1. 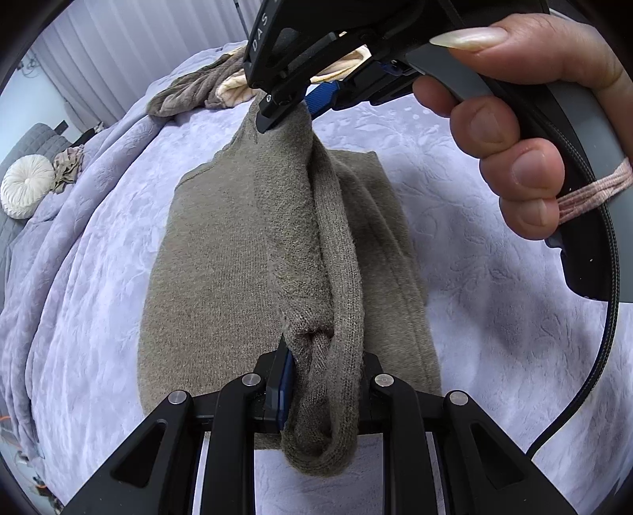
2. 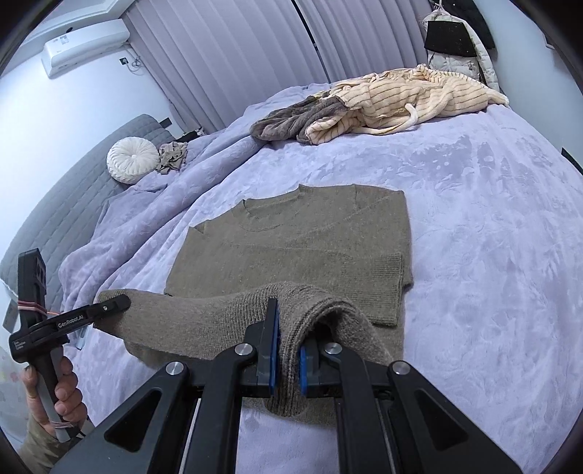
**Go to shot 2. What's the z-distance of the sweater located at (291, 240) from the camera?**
34.3 cm

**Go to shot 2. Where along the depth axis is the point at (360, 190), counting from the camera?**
34.2 cm

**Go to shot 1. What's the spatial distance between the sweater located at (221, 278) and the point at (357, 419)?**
11.5 cm

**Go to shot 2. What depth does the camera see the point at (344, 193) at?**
35.3 cm

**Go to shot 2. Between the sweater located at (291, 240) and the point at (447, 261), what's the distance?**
22.4 cm

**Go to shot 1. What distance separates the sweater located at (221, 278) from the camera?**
14.5 cm

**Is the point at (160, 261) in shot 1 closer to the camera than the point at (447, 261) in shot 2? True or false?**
true

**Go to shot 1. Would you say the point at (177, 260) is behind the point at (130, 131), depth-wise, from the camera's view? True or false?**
false

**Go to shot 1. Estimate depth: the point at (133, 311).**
20.5 cm

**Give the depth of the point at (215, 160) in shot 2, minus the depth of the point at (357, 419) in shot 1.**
58.9 cm

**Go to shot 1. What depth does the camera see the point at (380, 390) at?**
7.3 cm

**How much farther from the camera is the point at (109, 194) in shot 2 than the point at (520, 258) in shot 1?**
86.9 cm

